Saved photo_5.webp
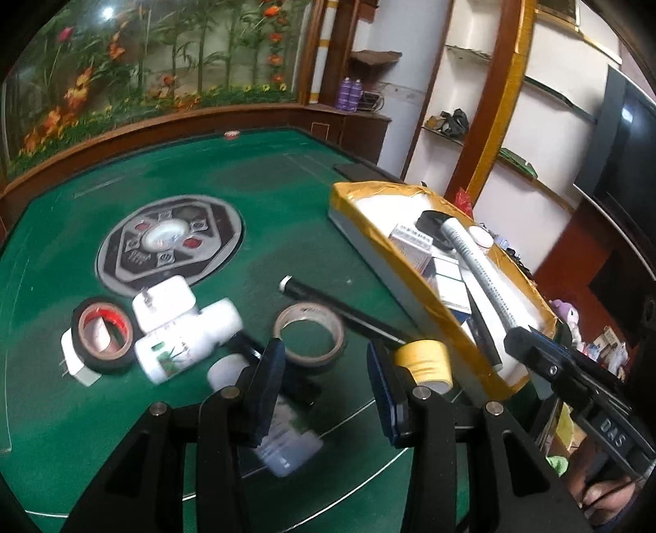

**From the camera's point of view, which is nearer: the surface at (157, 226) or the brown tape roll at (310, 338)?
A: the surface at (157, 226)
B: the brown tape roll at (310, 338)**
B

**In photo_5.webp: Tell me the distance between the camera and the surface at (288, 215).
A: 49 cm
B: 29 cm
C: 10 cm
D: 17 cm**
B

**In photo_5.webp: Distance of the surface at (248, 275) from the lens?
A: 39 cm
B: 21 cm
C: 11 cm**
B

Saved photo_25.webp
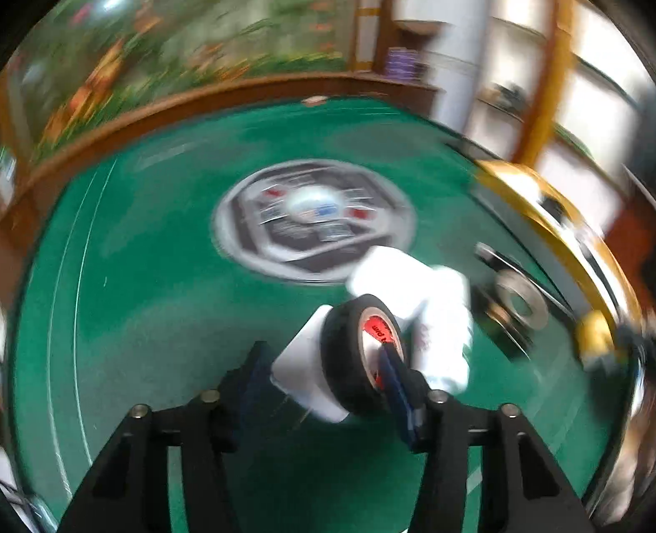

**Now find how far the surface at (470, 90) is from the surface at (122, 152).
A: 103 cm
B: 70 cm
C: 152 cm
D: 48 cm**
C

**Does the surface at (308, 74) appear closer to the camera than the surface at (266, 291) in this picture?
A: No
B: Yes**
A

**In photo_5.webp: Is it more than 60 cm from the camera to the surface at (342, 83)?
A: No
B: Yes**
B

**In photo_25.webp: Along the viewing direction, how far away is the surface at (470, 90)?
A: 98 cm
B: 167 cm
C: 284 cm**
A

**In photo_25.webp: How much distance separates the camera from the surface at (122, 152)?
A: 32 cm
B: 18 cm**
A

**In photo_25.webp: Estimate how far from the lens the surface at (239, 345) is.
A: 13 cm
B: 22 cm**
A

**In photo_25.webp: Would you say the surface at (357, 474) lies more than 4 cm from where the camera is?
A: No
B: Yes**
B

